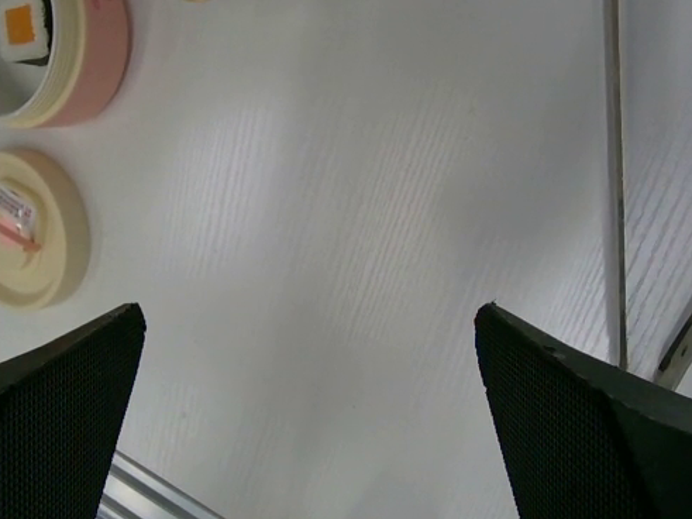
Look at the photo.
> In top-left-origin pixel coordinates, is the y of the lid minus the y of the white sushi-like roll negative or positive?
positive
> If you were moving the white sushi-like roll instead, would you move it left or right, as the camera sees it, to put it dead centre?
right
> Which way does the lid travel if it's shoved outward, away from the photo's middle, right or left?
left
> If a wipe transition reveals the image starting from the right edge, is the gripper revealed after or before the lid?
before
